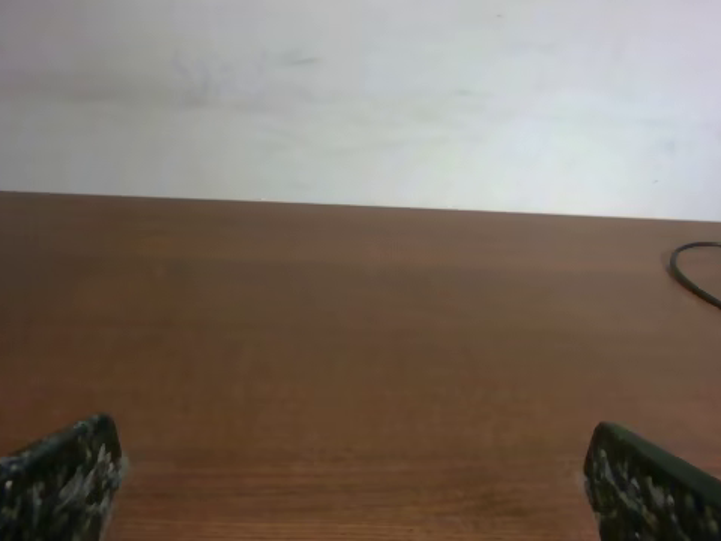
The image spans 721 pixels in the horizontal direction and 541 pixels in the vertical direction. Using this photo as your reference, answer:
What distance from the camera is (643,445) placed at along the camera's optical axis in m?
0.081

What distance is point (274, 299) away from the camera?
433 mm

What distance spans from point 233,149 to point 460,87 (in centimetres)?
27.6

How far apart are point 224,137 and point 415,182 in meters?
0.238

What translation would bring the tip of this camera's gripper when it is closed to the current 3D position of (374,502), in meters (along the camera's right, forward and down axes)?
(0.008, 0.173, 0.094)

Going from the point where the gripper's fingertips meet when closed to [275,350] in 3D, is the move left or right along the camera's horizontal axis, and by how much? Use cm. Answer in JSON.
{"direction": "left", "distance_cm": 6.4}

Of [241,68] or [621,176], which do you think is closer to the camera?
[241,68]

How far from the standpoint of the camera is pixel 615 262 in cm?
52.9

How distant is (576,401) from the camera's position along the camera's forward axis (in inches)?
13.52

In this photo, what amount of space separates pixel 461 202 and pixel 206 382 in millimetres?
407

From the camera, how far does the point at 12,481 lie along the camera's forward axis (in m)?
0.066

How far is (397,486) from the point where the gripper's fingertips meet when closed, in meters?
0.205

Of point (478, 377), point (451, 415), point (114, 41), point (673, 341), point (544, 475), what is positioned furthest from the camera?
point (114, 41)

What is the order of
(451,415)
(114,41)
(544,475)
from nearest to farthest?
(544,475) < (451,415) < (114,41)

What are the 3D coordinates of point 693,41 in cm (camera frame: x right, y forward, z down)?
(36.9, 53.2, -25.4)

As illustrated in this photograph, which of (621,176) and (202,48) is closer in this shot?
(202,48)

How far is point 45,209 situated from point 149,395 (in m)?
0.362

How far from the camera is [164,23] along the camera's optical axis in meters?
0.519

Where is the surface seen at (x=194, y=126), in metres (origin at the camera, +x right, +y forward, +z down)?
(-0.195, 0.574, -0.169)

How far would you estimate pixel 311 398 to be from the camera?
13.09 inches

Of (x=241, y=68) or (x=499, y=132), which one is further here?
(x=499, y=132)

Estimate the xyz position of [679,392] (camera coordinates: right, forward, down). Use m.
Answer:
(0.237, 0.357, 0.091)

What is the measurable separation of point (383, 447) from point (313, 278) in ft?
0.666

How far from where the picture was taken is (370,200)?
2.047ft

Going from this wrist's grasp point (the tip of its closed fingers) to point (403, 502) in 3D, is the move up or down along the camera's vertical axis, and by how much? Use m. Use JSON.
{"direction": "down", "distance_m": 0.095}

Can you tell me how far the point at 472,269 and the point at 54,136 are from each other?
20.08 inches

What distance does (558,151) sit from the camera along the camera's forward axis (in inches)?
23.35
